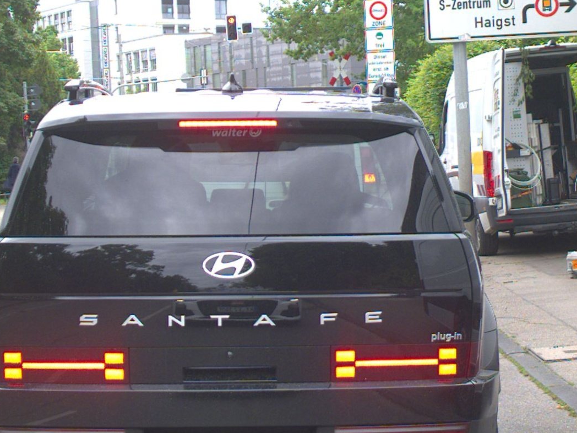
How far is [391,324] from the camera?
20.1ft

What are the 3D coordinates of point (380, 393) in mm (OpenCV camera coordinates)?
(300, 571, 6154)

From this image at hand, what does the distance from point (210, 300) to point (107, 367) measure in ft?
1.28

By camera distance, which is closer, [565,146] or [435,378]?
[435,378]

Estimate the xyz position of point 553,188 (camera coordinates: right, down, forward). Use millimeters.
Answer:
(3283, -341, 23373)

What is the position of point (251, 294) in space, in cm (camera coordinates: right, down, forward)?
(-12, 24, 597)

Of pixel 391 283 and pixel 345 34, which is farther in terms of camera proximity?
pixel 345 34

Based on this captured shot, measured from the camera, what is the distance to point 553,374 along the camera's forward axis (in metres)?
12.5

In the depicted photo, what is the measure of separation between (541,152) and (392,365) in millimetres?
17496

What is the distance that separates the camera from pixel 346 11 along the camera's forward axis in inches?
2643

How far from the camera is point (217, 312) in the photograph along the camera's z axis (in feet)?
19.7

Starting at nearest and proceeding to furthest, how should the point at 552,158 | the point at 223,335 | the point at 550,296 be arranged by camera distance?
1. the point at 223,335
2. the point at 550,296
3. the point at 552,158

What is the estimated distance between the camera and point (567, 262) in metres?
22.2

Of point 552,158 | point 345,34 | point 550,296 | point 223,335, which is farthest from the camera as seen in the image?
point 345,34

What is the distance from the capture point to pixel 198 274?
5.99 metres

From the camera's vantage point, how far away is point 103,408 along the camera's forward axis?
603 centimetres

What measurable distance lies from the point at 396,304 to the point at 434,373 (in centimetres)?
26

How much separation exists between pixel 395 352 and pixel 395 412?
0.64 feet

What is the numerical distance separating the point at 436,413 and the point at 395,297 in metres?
0.39

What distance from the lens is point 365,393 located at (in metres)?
6.08

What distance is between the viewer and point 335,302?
19.7 feet

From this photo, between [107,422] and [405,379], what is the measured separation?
0.96 meters

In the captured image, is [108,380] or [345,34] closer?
[108,380]
